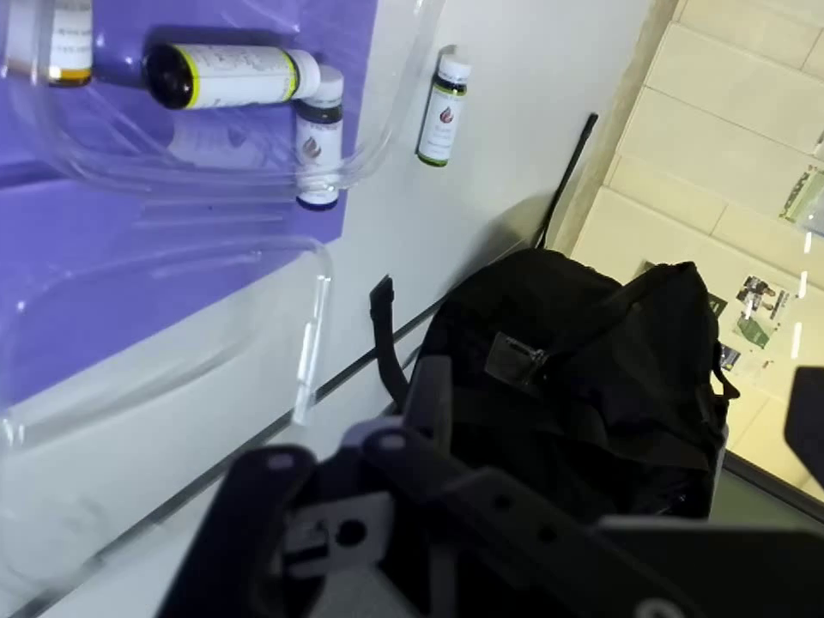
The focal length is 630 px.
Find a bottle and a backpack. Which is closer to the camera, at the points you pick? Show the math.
Bottle: pixel (198, 75), depth ≈ 23.9 cm
Backpack: pixel (584, 353), depth ≈ 63.8 cm
Depths: 23.9 < 63.8
Closer: bottle
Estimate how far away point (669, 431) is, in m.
0.673
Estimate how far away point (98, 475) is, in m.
0.342
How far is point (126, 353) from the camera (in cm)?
31.5
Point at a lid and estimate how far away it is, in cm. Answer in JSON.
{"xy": [454, 69], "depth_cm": 43.7}
